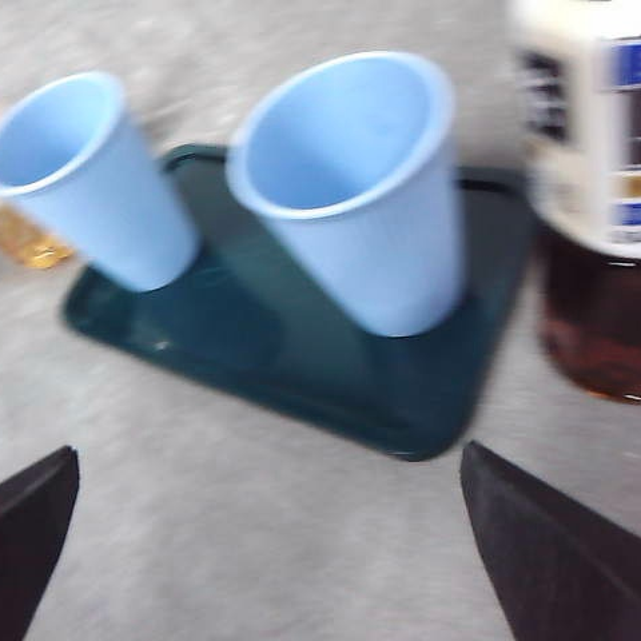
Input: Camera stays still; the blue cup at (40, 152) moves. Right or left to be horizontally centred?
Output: right
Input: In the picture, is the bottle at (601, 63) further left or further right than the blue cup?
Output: right
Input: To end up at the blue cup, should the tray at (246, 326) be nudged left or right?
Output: left
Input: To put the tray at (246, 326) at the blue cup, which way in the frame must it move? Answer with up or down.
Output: up
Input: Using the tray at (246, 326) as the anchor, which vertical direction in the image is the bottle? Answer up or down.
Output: up
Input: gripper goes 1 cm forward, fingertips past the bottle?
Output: no
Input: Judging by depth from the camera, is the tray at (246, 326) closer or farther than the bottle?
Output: farther
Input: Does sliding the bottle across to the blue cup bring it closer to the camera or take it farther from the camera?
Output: farther
